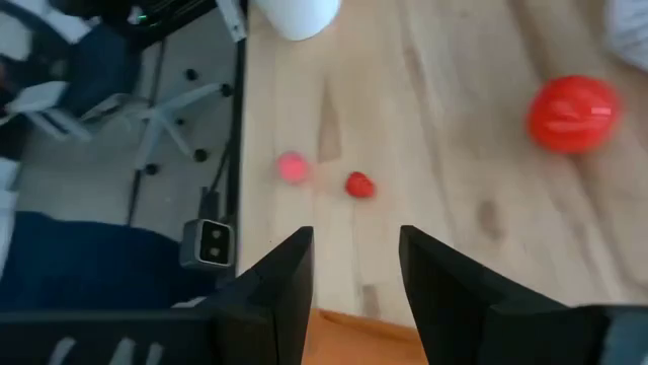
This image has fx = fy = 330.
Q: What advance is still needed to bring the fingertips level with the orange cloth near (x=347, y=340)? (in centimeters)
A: 10.8
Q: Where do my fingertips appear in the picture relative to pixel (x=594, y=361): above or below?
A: above
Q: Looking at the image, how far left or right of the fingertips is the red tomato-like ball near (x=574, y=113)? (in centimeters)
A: right by 15.3
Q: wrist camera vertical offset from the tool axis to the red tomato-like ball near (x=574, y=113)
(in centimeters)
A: up by 2.3
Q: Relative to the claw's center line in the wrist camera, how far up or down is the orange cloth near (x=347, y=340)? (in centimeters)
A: down by 15.6
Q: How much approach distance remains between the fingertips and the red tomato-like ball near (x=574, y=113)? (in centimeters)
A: 12.6
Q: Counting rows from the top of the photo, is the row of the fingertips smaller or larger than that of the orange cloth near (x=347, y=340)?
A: smaller
